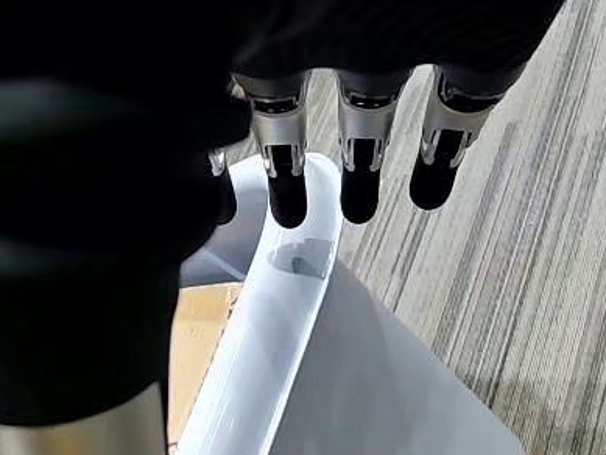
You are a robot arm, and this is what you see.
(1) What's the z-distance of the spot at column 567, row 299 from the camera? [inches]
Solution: 24.2 inches
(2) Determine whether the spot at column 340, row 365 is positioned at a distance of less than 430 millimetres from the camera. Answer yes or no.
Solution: yes
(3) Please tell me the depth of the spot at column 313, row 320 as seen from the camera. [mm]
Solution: 147 millimetres
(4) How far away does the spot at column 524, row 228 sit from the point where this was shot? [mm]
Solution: 723 millimetres
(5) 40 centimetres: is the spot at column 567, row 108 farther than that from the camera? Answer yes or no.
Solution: yes
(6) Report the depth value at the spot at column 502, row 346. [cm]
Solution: 63.9 centimetres
